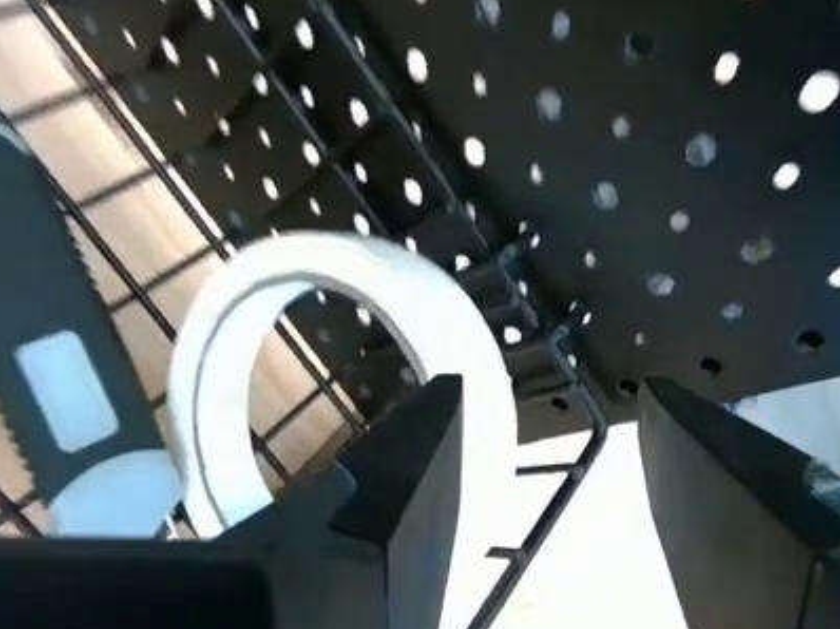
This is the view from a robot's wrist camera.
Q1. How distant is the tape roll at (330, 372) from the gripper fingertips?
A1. 0.177 m

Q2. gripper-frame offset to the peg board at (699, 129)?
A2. right 0.035 m, then up 0.034 m, then forward 0.053 m

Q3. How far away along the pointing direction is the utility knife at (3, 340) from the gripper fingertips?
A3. 0.054 m

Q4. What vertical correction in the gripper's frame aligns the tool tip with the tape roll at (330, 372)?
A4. down 0.073 m

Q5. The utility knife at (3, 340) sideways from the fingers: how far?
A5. left 0.130 m

